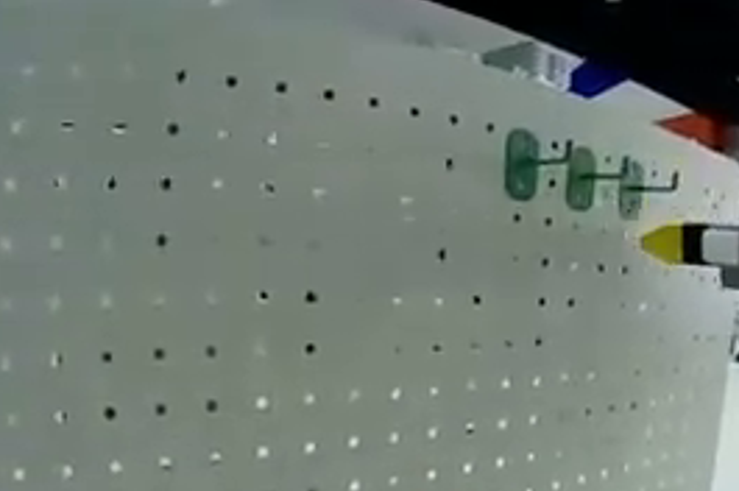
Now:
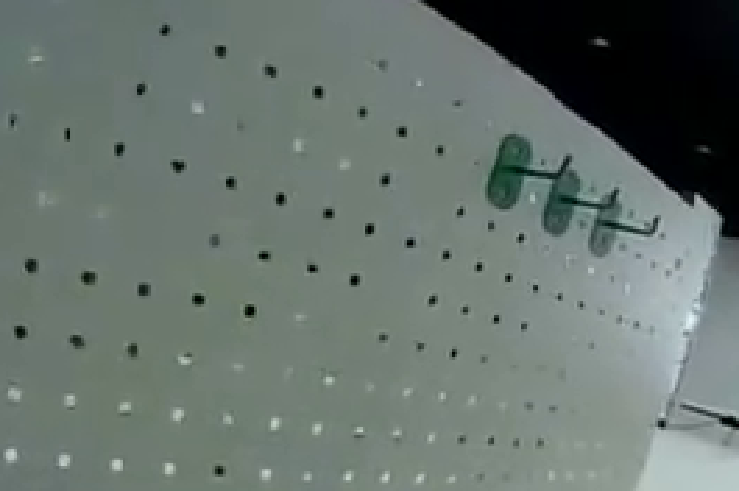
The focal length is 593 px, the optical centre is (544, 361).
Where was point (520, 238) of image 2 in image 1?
[547, 222]
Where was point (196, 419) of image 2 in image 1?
[281, 453]
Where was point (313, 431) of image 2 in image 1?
[391, 440]
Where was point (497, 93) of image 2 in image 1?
[492, 98]
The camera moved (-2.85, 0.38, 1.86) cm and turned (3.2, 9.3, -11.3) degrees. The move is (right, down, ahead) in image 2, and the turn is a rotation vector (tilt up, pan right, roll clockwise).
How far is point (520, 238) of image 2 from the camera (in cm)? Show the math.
Match in image 1: (547, 222)
Lens distortion: small
Corrected for the turn = (547, 222) rotated by (-3.2, -9.3, 11.3) degrees = (475, 249)
Shift in x = 475 - 520 = -45 px
Pixels from centre = 475 - 544 = -69 px
Depth = (focal length * move right - pixels from centre * move ahead) / shift = (593 * (-2.85) - (-69) * 1.86) / (-45) = (-1690.05 - (-128.34)) / (-45) = -1561.71 / (-45) = 34.7 cm
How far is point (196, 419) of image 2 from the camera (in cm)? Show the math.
Match in image 1: (281, 453)
Lens distortion: too large to triangulate
Depth ≈ 23.1 cm
